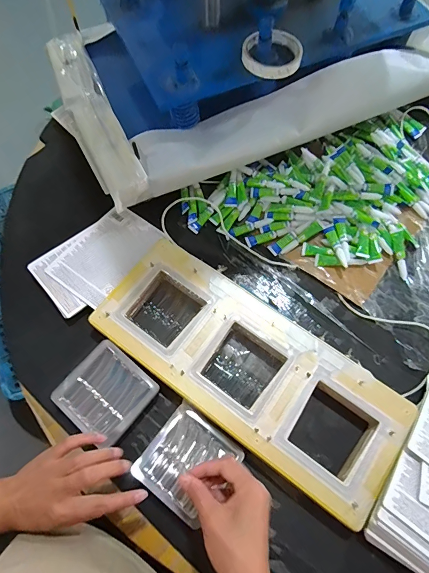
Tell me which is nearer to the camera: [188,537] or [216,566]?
[216,566]

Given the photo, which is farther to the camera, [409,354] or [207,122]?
[207,122]

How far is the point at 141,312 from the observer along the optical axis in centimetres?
52.7

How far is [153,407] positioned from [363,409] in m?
0.28

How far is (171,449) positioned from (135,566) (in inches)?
4.78

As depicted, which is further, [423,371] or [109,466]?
[423,371]

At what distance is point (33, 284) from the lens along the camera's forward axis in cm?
57.0

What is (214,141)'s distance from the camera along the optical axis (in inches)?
22.56

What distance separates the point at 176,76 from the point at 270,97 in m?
0.16

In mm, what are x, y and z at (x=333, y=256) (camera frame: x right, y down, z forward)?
(187, -47, 567)

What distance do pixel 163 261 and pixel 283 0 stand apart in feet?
1.56

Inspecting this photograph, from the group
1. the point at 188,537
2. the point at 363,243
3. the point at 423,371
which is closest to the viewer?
the point at 188,537

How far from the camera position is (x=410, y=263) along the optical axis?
57.7 cm

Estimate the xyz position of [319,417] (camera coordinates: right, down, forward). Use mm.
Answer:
(141, 176, 486)

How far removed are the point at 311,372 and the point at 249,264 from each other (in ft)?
0.64

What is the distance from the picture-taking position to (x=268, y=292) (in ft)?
1.84

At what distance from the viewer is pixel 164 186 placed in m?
0.58

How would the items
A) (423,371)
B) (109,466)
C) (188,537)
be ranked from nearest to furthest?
(109,466)
(188,537)
(423,371)

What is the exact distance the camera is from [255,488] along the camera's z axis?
1.134ft

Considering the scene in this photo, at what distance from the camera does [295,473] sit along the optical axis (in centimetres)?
43.9

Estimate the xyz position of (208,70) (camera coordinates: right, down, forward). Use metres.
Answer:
(-0.009, -0.318, 0.533)

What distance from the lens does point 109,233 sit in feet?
1.95

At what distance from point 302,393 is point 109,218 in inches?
16.07
